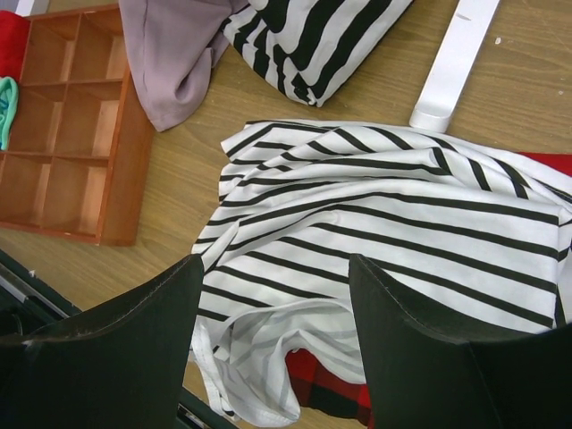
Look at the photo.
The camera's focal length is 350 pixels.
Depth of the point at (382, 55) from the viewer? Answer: Looks like 0.320m.
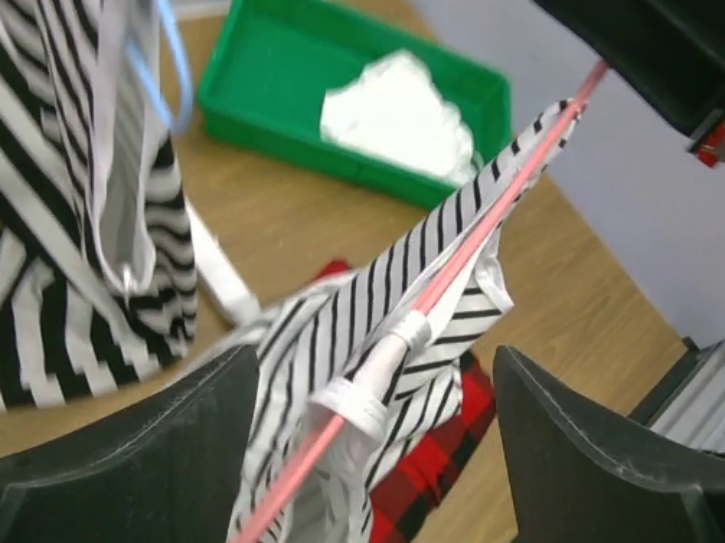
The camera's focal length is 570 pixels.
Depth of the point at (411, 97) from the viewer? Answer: Looks like 0.751m.
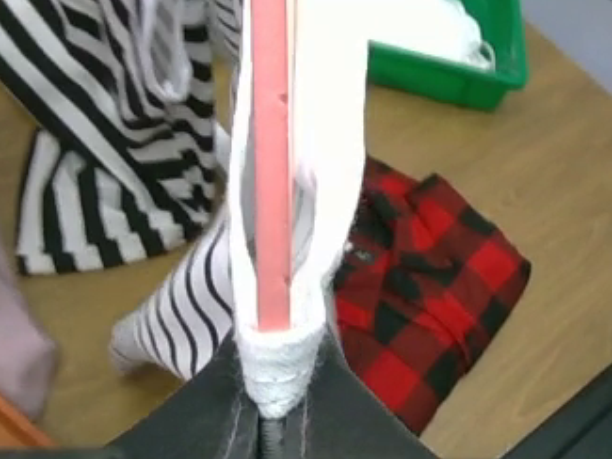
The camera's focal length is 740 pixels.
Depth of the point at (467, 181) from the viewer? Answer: Looks like 0.790m.
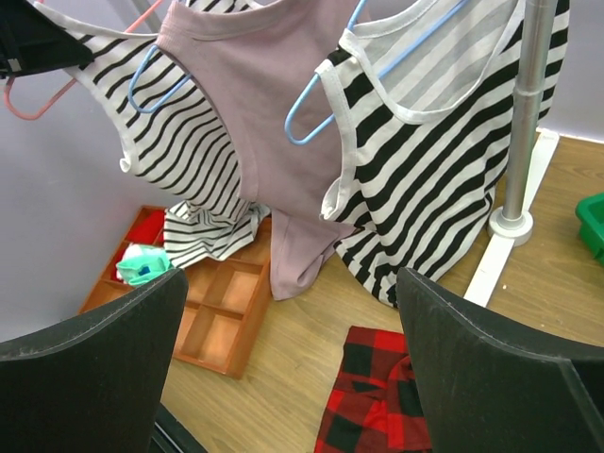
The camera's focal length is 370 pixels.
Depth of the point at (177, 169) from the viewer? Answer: Looks like 0.494m.
